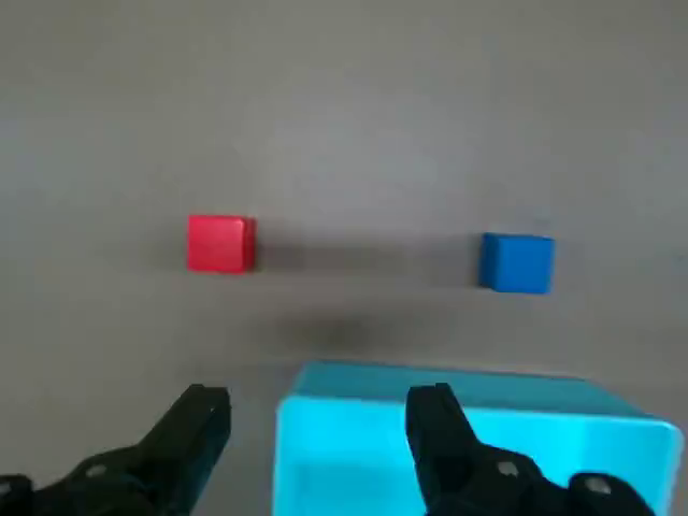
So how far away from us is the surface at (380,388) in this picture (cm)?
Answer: 36.3
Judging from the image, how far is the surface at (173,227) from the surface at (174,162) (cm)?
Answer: 6.1
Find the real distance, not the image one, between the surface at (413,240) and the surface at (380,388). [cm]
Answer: 14.3
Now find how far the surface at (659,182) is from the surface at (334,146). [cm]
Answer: 31.4
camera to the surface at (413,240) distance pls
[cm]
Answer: 40.4
